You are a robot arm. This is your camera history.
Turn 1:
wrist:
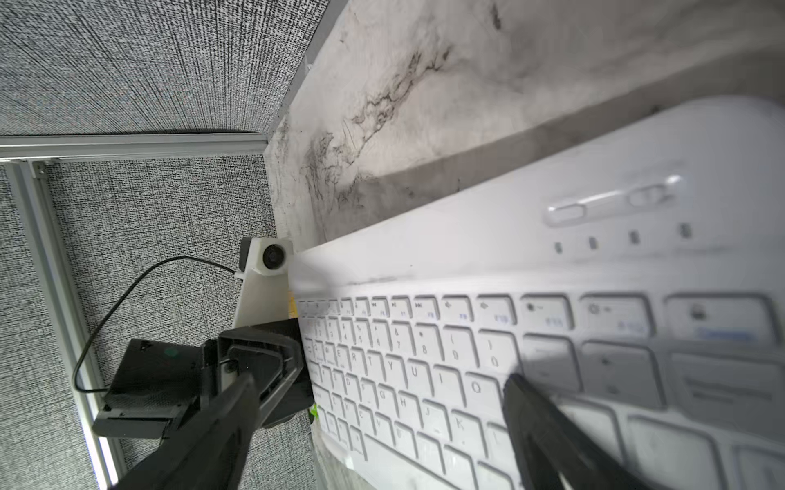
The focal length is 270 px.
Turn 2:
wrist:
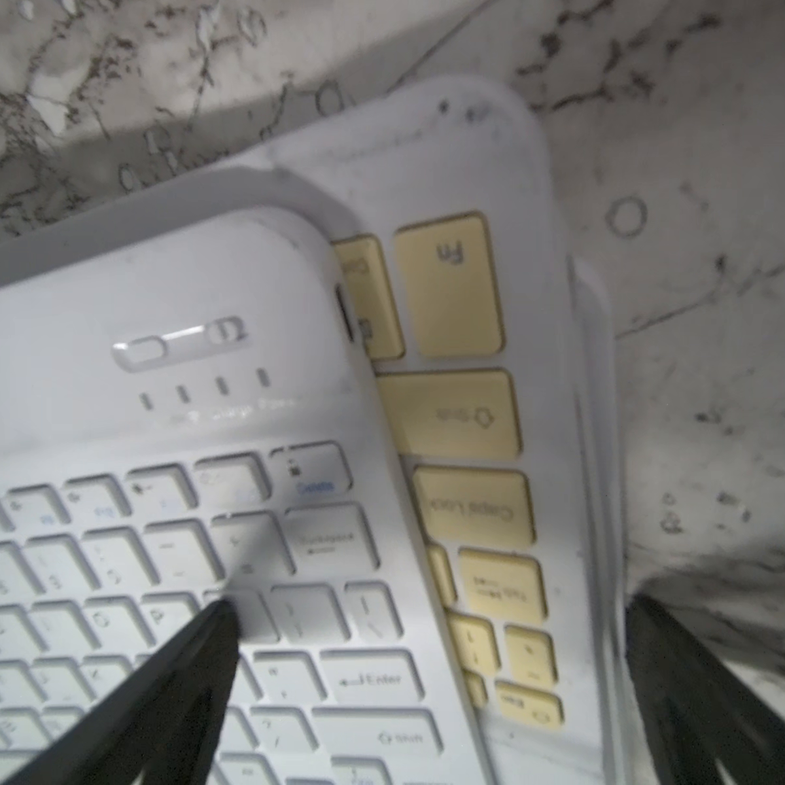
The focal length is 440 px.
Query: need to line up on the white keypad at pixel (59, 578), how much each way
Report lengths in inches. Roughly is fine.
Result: Move 4 in to the left and 0 in up.
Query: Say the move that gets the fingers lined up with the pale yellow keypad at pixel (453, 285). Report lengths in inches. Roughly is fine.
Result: Shift 0 in to the right and 3 in up.
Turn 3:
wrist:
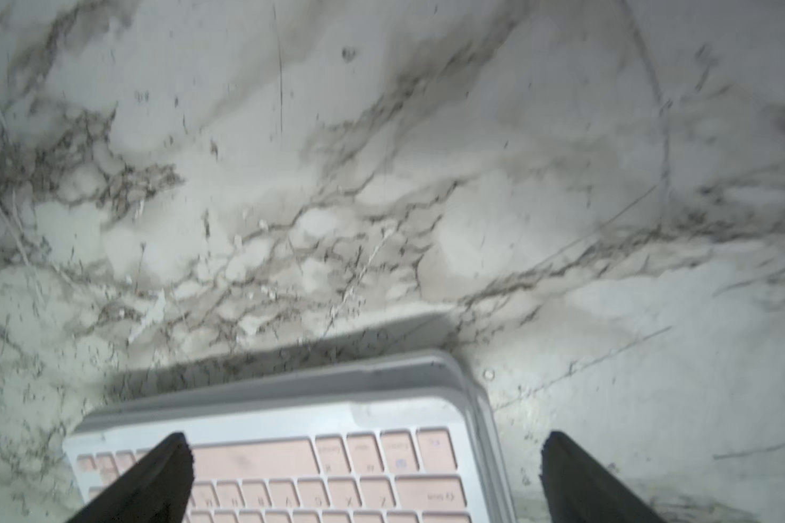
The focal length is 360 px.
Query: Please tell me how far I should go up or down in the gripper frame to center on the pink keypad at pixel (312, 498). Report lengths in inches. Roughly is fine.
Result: About 4 in down.
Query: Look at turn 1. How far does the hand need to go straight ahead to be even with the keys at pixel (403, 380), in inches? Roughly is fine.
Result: Close to 1 in.
